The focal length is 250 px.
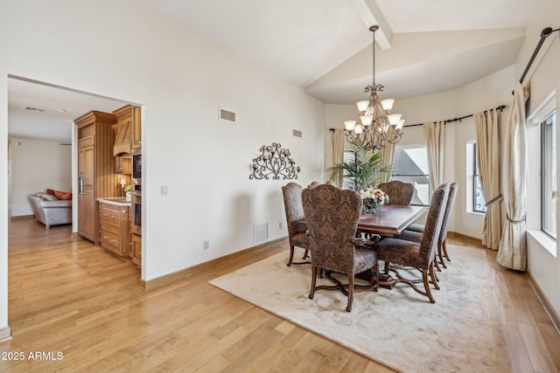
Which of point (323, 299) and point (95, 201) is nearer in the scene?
point (323, 299)

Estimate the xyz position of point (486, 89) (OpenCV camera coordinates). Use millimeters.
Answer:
(3653, -1722, 4430)

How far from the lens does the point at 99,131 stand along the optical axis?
4.75m

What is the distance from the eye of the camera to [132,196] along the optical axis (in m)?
3.49

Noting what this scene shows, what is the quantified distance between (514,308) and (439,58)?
131 inches

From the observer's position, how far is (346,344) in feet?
5.98

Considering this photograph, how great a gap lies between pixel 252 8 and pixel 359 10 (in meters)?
1.35

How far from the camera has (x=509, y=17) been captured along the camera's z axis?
305cm

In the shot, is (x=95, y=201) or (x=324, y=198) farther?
(x=95, y=201)

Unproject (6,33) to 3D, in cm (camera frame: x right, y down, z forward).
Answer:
(-209, -117, 191)

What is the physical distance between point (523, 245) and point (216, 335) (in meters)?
3.78

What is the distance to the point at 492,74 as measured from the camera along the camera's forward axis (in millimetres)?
4309

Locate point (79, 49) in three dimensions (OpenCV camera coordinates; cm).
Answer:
(-183, -125, 228)

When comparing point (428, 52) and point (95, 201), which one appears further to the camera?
point (95, 201)

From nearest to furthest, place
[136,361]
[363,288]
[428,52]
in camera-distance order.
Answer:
1. [136,361]
2. [363,288]
3. [428,52]

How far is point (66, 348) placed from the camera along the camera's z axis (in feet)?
5.93

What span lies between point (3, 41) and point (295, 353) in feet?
10.4

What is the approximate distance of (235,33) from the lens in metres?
3.39

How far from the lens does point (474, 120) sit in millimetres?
4535

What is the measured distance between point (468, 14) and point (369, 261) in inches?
131

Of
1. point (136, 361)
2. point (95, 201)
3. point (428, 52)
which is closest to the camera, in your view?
point (136, 361)

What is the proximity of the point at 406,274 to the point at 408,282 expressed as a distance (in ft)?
1.78

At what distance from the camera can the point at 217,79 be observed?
11.6ft
